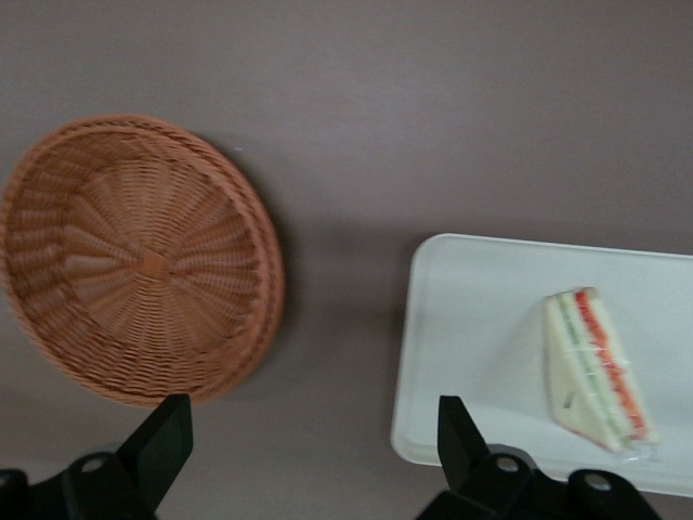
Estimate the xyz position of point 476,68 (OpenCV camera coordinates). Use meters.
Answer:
(0.117, -0.180, 0.383)

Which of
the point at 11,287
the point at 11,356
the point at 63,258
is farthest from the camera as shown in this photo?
the point at 11,356

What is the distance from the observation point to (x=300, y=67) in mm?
396

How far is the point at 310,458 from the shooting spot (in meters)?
0.50

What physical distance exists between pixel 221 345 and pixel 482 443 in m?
0.38

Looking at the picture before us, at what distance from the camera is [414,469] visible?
48.9 cm

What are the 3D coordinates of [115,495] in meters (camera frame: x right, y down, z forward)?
(-0.050, 0.049, 0.089)

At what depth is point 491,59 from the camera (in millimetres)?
380

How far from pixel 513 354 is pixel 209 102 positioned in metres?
0.40

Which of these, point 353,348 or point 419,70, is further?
point 353,348

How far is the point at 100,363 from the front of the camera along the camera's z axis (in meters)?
0.45

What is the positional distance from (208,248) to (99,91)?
19.0 cm

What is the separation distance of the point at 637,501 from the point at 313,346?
389 mm

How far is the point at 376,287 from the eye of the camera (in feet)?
1.45

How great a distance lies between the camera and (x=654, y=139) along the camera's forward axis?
38.3cm

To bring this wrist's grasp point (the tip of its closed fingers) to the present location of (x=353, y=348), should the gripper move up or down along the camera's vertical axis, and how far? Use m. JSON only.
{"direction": "down", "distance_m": 0.038}

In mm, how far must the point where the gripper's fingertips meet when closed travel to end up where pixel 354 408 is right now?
333

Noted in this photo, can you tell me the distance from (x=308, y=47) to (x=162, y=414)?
1.191 feet

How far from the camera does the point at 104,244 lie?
1.458 feet

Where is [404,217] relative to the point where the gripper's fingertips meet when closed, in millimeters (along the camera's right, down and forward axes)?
(67, -101, 258)

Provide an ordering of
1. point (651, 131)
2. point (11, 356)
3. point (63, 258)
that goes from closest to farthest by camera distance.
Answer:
point (651, 131) → point (63, 258) → point (11, 356)

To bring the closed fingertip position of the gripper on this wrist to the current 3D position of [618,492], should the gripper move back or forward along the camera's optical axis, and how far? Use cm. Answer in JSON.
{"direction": "back", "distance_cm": 7.2}

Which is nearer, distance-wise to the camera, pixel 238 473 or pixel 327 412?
pixel 327 412

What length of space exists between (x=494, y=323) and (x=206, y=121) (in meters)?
0.36

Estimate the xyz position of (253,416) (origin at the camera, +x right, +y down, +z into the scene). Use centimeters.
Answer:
(-11.2, 17.7, 49.1)

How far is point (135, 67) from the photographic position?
1.342 ft

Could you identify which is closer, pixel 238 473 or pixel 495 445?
pixel 495 445
